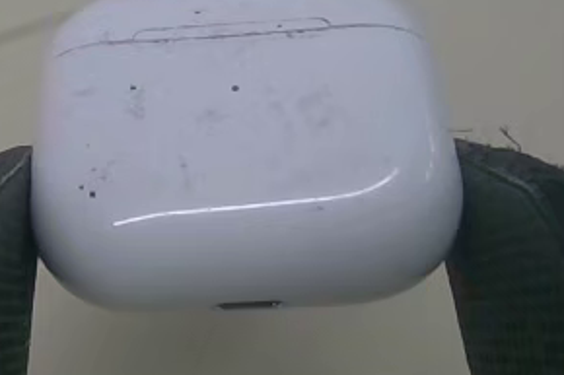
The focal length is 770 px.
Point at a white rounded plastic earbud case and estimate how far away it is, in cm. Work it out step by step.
Position in the image: (246, 144)
Endpoints: (33, 151), (451, 138)
Span in pixels = sqrt((451 - 33)**2 + (151 - 138)**2) = 418 px
Real span ~ 4.8 cm
Depth = focal length * real span / span in pixels = 770 * 4.8 / 418 = 8.8 cm
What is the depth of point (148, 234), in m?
0.081
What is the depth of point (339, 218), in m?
0.081
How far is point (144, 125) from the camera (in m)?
0.088
